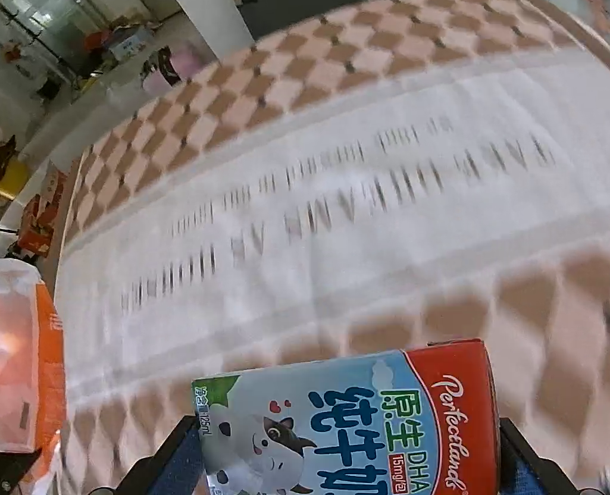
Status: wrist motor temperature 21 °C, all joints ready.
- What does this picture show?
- A gripper holds a colourful milk carton over a table covered with a brown, pink and white patterned cloth, with a cluttered floor in the background.
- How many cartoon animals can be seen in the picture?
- One
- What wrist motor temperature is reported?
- 21 °C
- What's the camera's distance to the milk carton @ (349, 439)? [cm] A rough figure will do.
- 8 centimeters
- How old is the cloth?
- Can't tell from the photo
- Tell me the distance from the viewpoint to the surface at (468, 185). [cm] A rough figure will do.
- 29 centimeters
